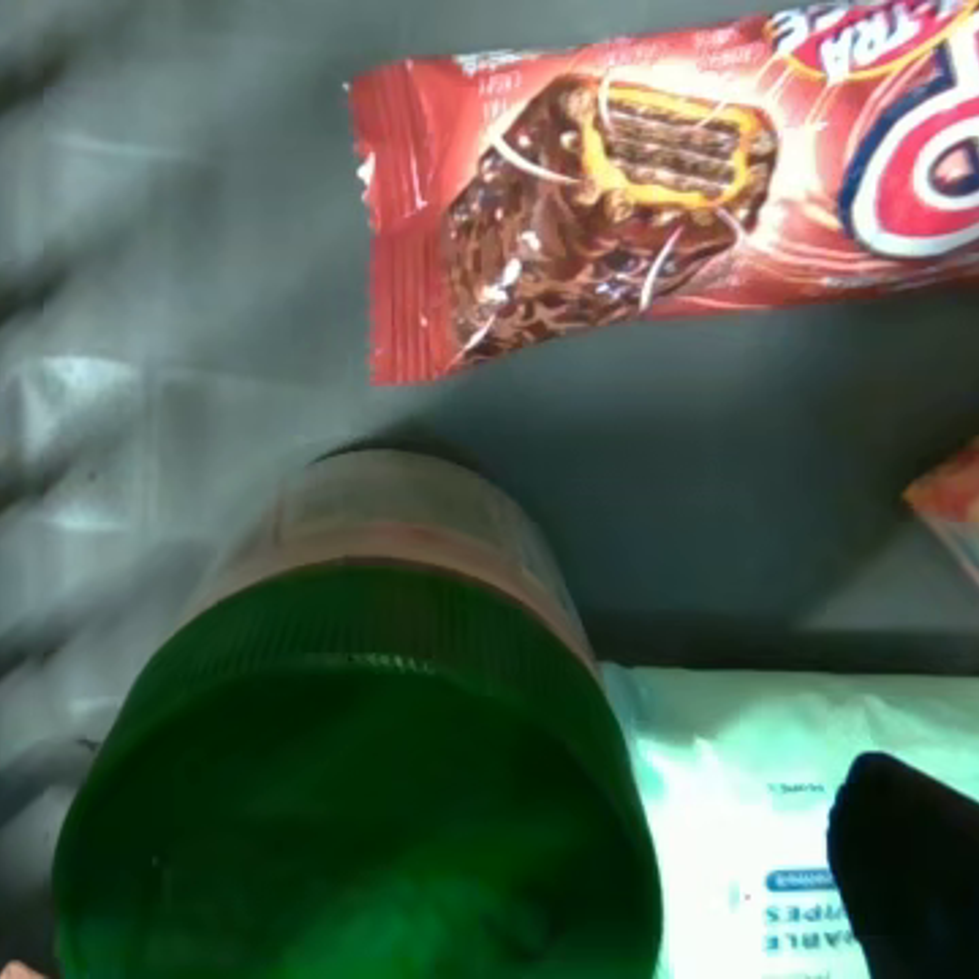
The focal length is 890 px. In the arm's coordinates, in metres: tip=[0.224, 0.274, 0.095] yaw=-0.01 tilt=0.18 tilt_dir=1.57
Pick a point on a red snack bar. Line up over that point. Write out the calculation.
Red snack bar: pixel (830, 150)
Spot straight below the gripper: (389, 801)
Offset right in the picture ~ 0.064 m
Offset up in the picture ~ 0.072 m
Picture right, in the arm's axes = (cos(yaw), sin(yaw)) = (cos(-0.01), sin(-0.01)) = (1.000, -0.010)
Picture up, in the arm's axes = (-sin(yaw), cos(yaw)) = (0.010, 1.000)
Move = offset right * picture right + offset up * picture up = 0.064 * (1.000, -0.010) + 0.072 * (0.010, 1.000) = (0.065, 0.071) m
Goal = tip + move = (0.224, 0.274) + (0.065, 0.071) = (0.289, 0.345) m
Length of the move = sqrt(0.065**2 + 0.071**2) = 0.096 m
Lined up before the move (within 0.02 m)? 0.096 >= 0.02, so no
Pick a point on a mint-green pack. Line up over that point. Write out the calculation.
Mint-green pack: pixel (746, 738)
Spot straight below the gripper: (389, 801)
Offset right in the picture ~ 0.063 m
Offset up in the picture ~ -0.027 m, after correcting for the viewing angle (in raw pixels, the point is above the landing spot)
Picture right, in the arm's axes = (cos(yaw), sin(yaw)) = (cos(-0.01), sin(-0.01)) = (1.000, -0.010)
Picture up, in the arm's axes = (-sin(yaw), cos(yaw)) = (0.010, 1.000)
Move = offset right * picture right + offset up * picture up = 0.063 * (1.000, -0.010) + (-0.027) * (0.010, 1.000) = (0.063, -0.028) m
Goal = tip + move = (0.224, 0.274) + (0.063, -0.028) = (0.287, 0.246) m
Length of the move = sqrt(0.063**2 + (-0.028)**2) = 0.069 m
Lined up before the move (within 0.02 m)? 0.069 >= 0.02, so no
